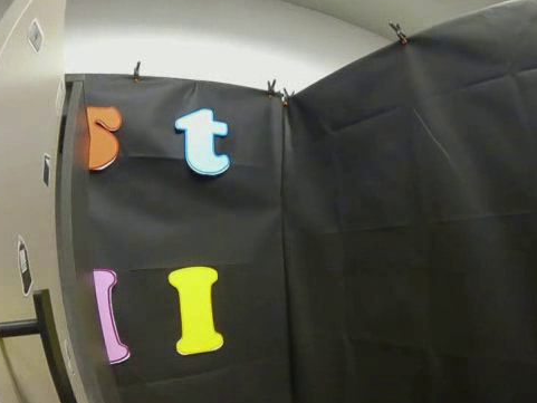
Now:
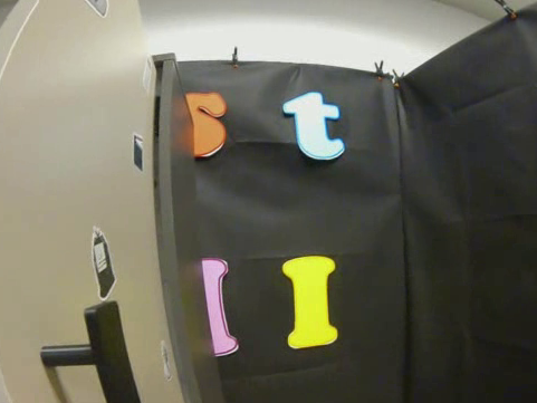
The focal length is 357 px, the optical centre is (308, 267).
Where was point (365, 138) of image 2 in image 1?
[251, 155]
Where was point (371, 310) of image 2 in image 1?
[254, 317]
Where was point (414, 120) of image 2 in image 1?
[298, 137]
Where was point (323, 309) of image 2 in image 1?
[208, 317]
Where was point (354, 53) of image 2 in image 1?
[249, 70]
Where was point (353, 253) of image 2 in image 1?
[235, 264]
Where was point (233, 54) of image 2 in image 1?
[135, 68]
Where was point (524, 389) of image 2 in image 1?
[403, 382]
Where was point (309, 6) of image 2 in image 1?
[215, 22]
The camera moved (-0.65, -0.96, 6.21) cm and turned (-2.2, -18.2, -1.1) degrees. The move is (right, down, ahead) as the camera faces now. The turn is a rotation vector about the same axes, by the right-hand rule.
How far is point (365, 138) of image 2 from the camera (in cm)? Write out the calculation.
In image 1: (251, 155)
Lens distortion: too large to triangulate
Depth by eye ≈ 100.5 cm
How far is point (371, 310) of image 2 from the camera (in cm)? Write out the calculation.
In image 1: (254, 317)
Lens distortion: too large to triangulate
Depth by eye ≈ 98.6 cm
